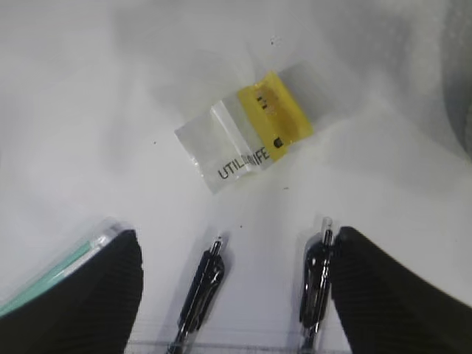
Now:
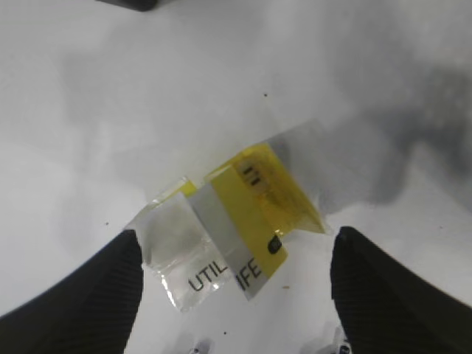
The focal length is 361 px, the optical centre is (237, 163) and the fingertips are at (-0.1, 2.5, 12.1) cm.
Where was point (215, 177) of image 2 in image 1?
[239, 90]
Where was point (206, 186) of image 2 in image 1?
[232, 96]
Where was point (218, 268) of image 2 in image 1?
[238, 164]
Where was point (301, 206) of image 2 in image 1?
[298, 120]
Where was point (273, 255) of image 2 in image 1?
[277, 149]
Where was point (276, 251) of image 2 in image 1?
[279, 147]
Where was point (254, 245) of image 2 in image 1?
[264, 139]
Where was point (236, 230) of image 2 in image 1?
[252, 127]
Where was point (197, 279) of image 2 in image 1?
[224, 170]
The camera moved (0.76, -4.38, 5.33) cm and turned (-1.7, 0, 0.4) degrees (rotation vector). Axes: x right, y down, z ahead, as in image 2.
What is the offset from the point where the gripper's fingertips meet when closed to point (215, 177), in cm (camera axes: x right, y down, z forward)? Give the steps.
Match in image 1: (239, 90)
Lens distortion: small
Corrected for the turn = (239, 90) rotated by (1.7, 0, -0.4) degrees = (238, 79)
Shift in y = 79 - 177 = -98 px
Pixels from centre = 79 - 163 = -84 px
Depth = (focal length * move down - pixels from centre * move ahead) / shift = (361 * (-4.38) - (-84) * 5.33) / (-98) = (-1581.18 - (-447.72)) / (-98) = -1133.46 / (-98) = 11.6 cm
Right of the camera = (x - centre x) * depth / focal length = (215 - 237) * 11.6 / 361 = -0.7 cm
Down from the camera = (y - centre y) * depth / focal length = (177 - 163) * 11.6 / 361 = 0.4 cm
Offset = (right, down, depth) - fingertips = (-0.7, 0.4, 11.6) - (-0.1, 2.5, 12.1) = (-0.6, -2.1, -0.5) cm
Between the fingers? no
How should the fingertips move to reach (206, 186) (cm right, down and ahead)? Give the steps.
Match in image 1: (232, 96)
Lens distortion: small
Corrected for the turn = (232, 96) rotated by (1.7, 0, -0.4) degrees = (231, 85)
Shift in y = 85 - 186 = -101 px
Pixels from centre = 85 - 163 = -78 px
Depth = (focal length * move down - pixels from centre * move ahead) / shift = (361 * (-4.38) - (-78) * 5.33) / (-101) = (-1581.18 - (-415.74)) / (-101) = -1165.44 / (-101) = 11.5 cm
Right of the camera = (x - centre x) * depth / focal length = (206 - 237) * 11.5 / 361 = -1.0 cm
Down from the camera = (y - centre y) * depth / focal length = (186 - 163) * 11.5 / 361 = 0.7 cm
Offset = (right, down, depth) - fingertips = (-1.0, 0.7, 11.5) - (-0.1, 2.5, 12.1) = (-0.9, -1.8, -0.6) cm
Between the fingers? no
